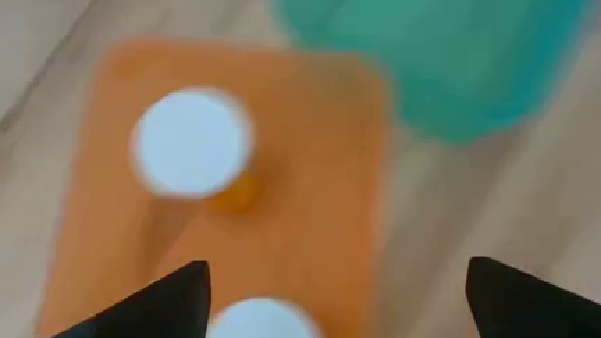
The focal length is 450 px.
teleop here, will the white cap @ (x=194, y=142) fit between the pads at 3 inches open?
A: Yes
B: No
A

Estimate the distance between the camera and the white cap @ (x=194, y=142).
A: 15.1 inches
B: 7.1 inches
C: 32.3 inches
B

